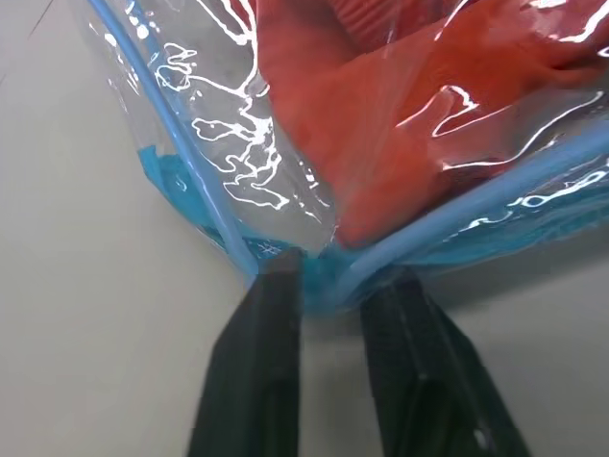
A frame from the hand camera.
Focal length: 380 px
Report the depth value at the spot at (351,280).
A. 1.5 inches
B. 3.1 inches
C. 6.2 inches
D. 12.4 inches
B
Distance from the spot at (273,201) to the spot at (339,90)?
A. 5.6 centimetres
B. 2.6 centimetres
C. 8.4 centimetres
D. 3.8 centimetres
D
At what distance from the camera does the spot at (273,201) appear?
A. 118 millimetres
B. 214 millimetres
A
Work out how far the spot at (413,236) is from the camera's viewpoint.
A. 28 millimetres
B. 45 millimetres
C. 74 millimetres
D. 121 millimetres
C
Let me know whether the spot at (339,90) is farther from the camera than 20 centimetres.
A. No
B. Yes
A
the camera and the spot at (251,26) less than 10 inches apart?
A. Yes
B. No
A
